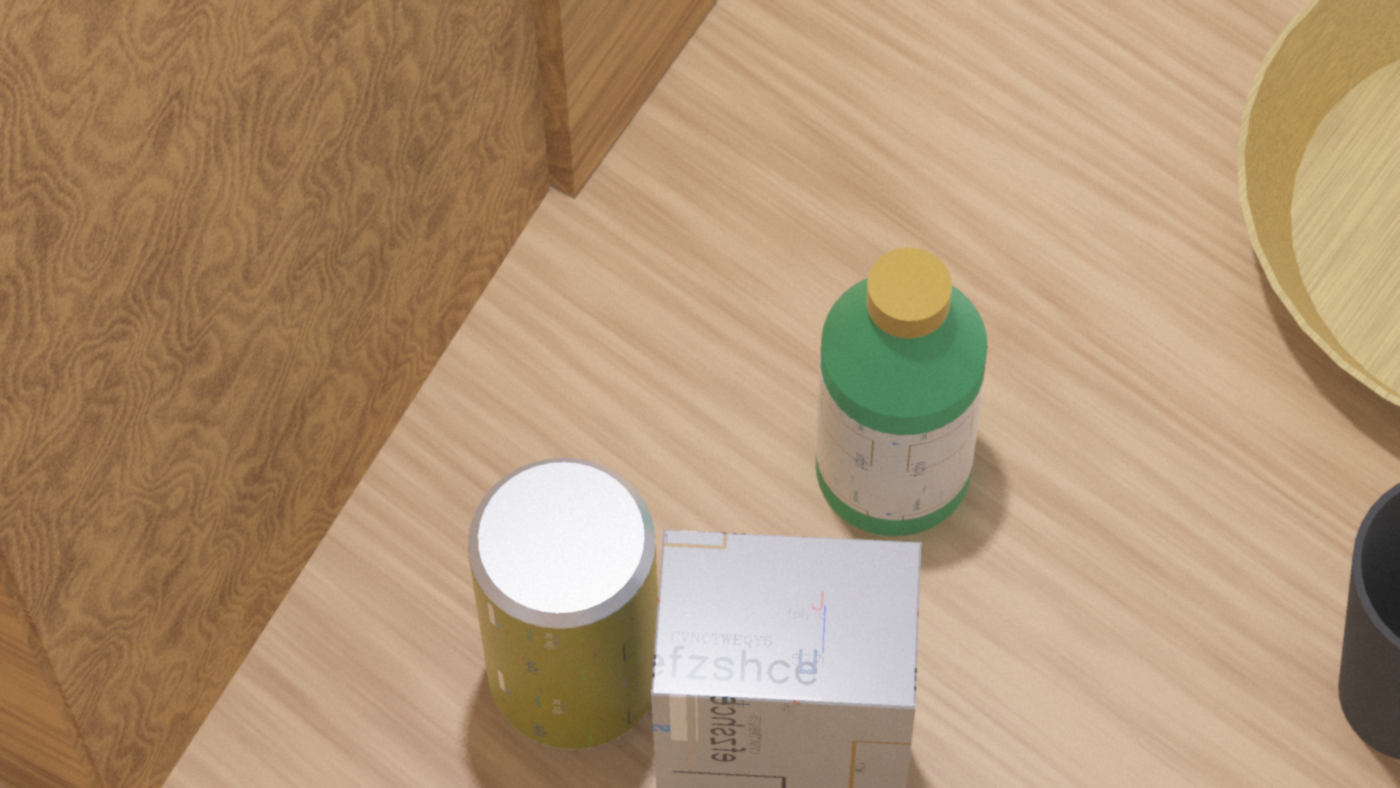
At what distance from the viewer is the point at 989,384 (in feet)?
4.595

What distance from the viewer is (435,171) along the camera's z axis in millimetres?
1305

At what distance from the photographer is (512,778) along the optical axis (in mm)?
1325

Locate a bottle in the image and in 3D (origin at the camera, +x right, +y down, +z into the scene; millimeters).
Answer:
(899, 396), at (72, 1, 1276)

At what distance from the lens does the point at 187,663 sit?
1.291 m

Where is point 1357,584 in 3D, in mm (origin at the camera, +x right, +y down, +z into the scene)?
(230, 67, 1236)

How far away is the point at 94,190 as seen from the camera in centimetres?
103.6

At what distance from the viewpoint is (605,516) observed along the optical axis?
1240 millimetres

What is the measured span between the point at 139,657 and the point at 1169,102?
49.7cm

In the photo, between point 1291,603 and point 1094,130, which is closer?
point 1291,603

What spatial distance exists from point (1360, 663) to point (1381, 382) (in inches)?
6.20

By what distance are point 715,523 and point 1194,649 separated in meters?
0.191

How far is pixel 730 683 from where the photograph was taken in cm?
116.3

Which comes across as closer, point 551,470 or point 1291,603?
point 551,470

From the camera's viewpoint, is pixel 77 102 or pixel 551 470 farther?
pixel 551 470

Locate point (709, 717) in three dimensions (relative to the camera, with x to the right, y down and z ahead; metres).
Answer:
(0.003, 0.108, 1.176)

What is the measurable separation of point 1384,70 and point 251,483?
51.3cm

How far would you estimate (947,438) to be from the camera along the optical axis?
130.6 cm
